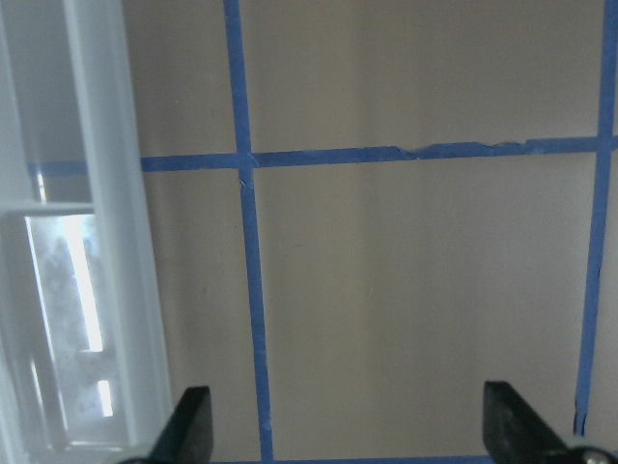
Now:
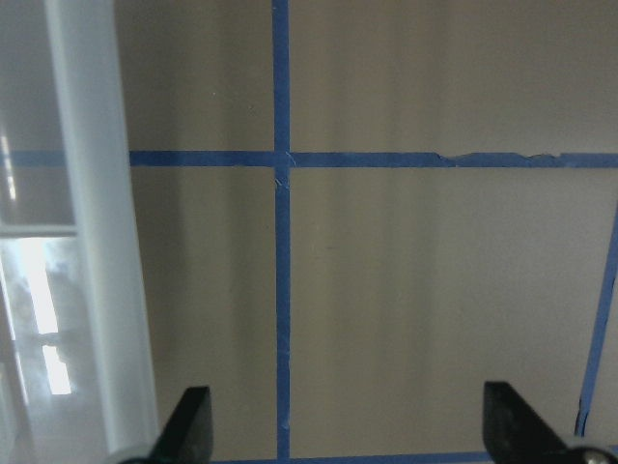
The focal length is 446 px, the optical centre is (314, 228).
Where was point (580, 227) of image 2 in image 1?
[557, 215]
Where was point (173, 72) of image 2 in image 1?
[137, 83]
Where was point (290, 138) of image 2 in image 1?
[251, 140]
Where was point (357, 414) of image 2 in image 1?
[339, 415]
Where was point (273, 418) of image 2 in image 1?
[255, 419]
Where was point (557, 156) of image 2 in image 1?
[522, 142]
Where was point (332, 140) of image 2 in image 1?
[292, 139]
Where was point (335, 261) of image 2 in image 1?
[304, 259]
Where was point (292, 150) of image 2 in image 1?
[253, 151]
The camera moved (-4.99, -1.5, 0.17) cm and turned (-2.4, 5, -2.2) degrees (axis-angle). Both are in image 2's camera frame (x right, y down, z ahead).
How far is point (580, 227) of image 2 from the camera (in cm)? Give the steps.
In image 1: (557, 215)
Lens distortion: small
Without the rotation = (557, 215) rotated by (2.4, -5, 2.2) degrees = (510, 205)
Parallax in x = 510 - 580 = -70 px
Pixels from centre = 510 - 314 = 196 px
Depth = (focal length · move right - pixels from centre · move ahead) / parallax = (446 · (-4.99) - 196 · 0.17) / (-70) = (-2225.54 - 33.32) / (-70) = -2258.86 / (-70) = 32.3 cm
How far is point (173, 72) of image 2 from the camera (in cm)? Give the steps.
In image 1: (137, 83)
Lens distortion: small
Without the rotation = (137, 83) rotated by (2.4, -5, 2.2) degrees = (94, 48)
Parallax in x = 94 - 173 = -79 px
Pixels from centre = 94 - 314 = -220 px
Depth = (focal length · move right - pixels from centre · move ahead) / parallax = (446 · (-4.99) - (-220) · 0.17) / (-79) = (-2225.54 - (-37.4)) / (-79) = -2188.14 / (-79) = 27.7 cm
